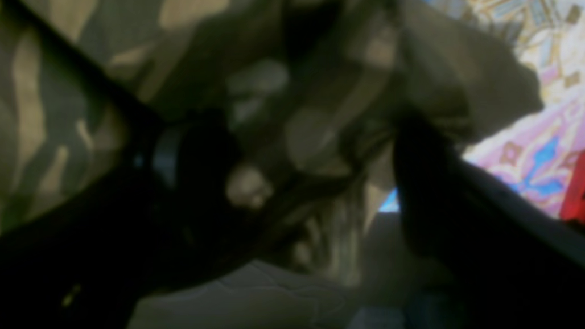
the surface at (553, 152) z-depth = 17 cm
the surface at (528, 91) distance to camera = 13 cm
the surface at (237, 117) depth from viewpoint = 10 cm
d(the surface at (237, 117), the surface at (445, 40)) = 7 cm
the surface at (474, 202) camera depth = 7 cm
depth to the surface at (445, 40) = 10 cm
